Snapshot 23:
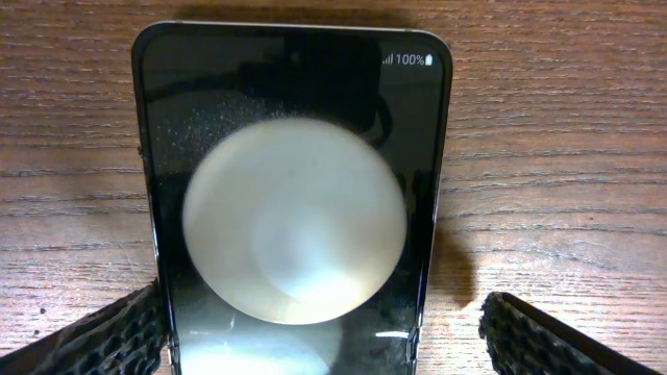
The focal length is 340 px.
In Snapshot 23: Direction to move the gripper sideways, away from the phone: right.
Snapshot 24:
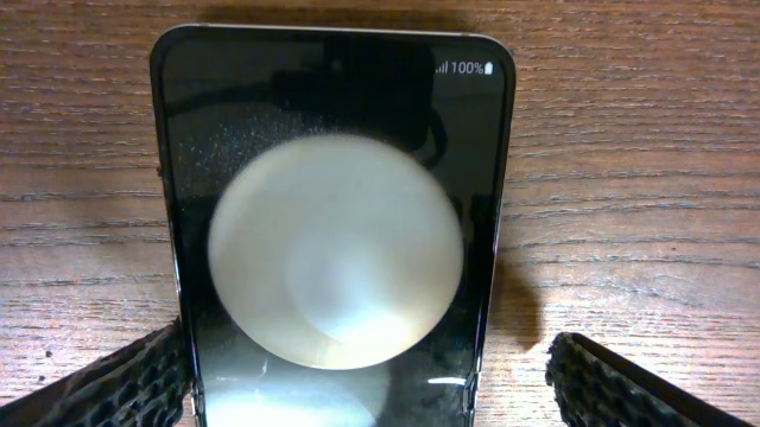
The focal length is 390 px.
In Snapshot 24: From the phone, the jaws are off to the right as seen in the photo.
